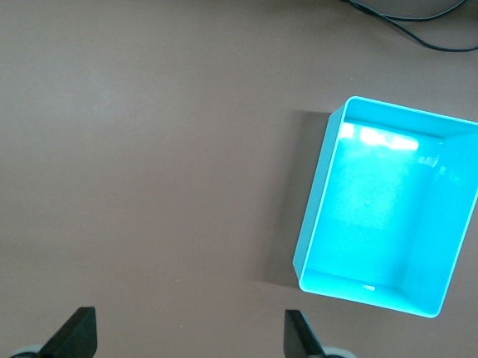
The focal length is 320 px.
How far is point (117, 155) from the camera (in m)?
0.612
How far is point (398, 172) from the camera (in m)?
0.598
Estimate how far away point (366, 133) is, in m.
0.591
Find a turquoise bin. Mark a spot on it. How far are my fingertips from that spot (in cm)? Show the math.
Where the fingertips would meet: pixel (193, 316), depth ≈ 16.4 cm
Turquoise bin: pixel (392, 199), depth ≈ 60.4 cm
Ahead = object depth - fingertip depth = 60.4 - 16.4 = 44.0 cm
Right of the fingertips ≈ 34.7 cm
Down from the fingertips ≈ -6.1 cm
Distance = √(ahead² + right² + down²) = √(44.0² + 34.7² + (-6.1)²) = 56.4 cm
